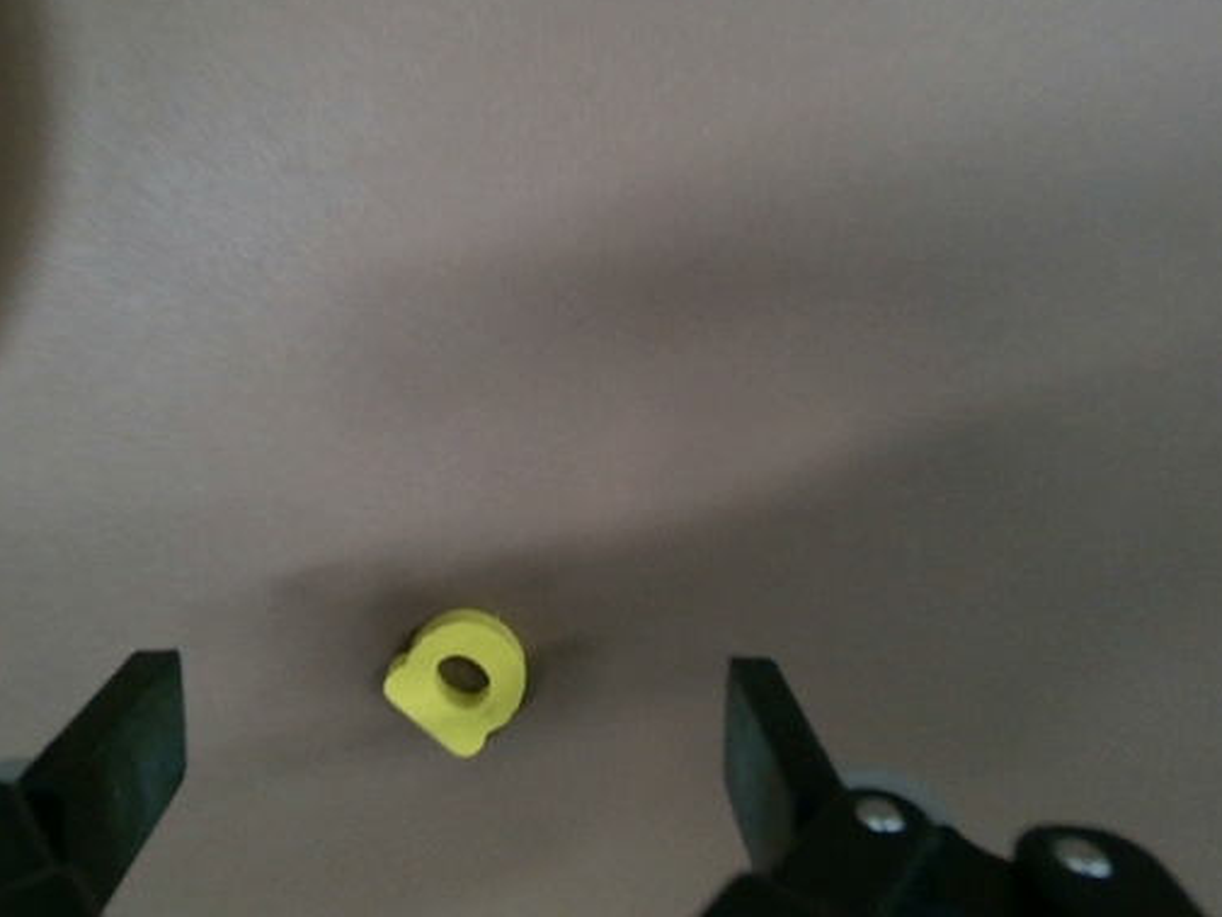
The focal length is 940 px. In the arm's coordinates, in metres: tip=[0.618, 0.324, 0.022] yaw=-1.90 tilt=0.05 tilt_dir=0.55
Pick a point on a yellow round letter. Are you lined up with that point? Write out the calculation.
Yellow round letter: pixel (459, 680)
Spot straight below the gripper: (474, 629)
Error right in the image ≈ -0.005 m
Error up in the image ≈ -0.013 m
Image right, in the arm's axes = (cos(yaw), sin(yaw)) = (cos(-1.90), sin(-1.90)) = (-0.323, -0.946)
Image up, in the arm's axes = (-sin(yaw), cos(yaw)) = (0.946, -0.323)
Move = error right × image right + error up × image up = -0.005 × (-0.323, -0.946) + (-0.013) × (0.946, -0.323) = (-0.011, 0.009) m
New position = tip + move = (0.618, 0.324) + (-0.011, 0.009) = (0.607, 0.333) m
Distance to move = √((-0.011)² + 0.009²) = 0.014 m
Lined up (within 0.02 m)? 0.014 < 0.02, so yes
